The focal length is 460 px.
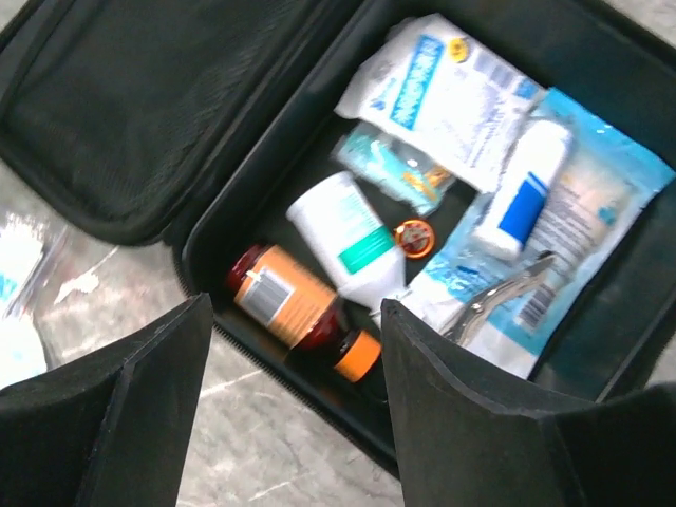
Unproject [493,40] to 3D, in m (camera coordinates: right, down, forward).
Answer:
(0.102, -0.140, 0.305)

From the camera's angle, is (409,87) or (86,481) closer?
(86,481)

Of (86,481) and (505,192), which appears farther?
(505,192)

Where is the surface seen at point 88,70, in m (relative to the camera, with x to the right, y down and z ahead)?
(-0.148, -0.109, 0.261)

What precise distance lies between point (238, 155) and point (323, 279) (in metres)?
0.098

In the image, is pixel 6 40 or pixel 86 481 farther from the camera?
pixel 6 40

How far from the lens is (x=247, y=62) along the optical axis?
228mm

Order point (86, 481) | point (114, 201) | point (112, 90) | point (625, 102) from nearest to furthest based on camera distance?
point (86, 481) < point (114, 201) < point (112, 90) < point (625, 102)

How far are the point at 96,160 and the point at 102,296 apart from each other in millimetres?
111

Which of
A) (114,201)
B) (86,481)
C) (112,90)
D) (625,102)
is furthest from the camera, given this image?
(625,102)

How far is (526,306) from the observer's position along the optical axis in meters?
0.293

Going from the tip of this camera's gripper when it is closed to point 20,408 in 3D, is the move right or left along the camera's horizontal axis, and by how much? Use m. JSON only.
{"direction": "left", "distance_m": 0.025}

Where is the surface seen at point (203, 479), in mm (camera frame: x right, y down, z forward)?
(-91, 152, 303)

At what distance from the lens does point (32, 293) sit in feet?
1.004

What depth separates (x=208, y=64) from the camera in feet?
0.779

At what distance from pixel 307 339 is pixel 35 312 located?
19.9cm

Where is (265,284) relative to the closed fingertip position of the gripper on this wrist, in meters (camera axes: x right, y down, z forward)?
(-0.027, 0.000, 0.113)

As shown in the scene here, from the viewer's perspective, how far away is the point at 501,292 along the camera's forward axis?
29.0cm

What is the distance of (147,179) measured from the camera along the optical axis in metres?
0.225

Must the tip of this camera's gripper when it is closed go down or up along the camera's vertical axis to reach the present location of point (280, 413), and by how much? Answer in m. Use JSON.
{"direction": "down", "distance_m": 0.090}

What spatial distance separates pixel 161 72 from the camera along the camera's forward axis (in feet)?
0.813

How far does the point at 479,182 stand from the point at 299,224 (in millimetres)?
109

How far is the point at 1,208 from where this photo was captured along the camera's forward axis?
31.0 cm

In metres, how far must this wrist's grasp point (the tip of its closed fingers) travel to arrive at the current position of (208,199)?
0.106

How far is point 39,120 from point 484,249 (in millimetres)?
276

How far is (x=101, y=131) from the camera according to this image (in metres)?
0.244

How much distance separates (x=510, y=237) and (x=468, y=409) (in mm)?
218
